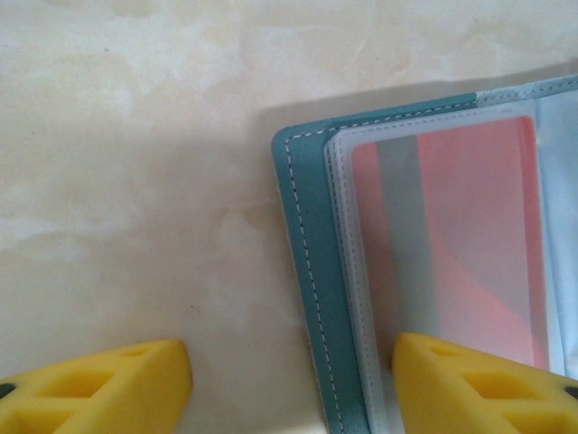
Prompt: What's the 3D distance the red card at pixel (469,226) to the open card holder at pixel (303,262)?
Response: Roughly 4.5 centimetres in a straight line.

Prompt: From the camera, how far is the open card holder at pixel (303,262)?
Response: 9.0 centimetres or so.

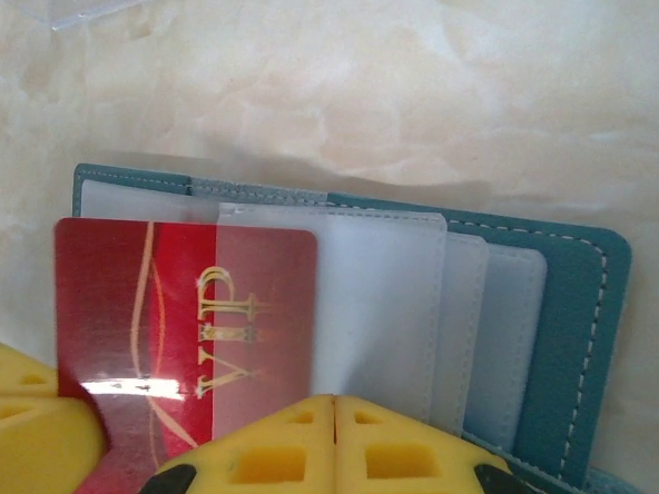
Prompt: What's the 3D distance the teal cover at pixel (581,316) to the red credit card at pixel (141,316)?
Response: Roughly 8.5 centimetres in a straight line.

Prompt: From the camera, how far is the teal cover at pixel (581,316)?
Response: 7.5 centimetres or so.

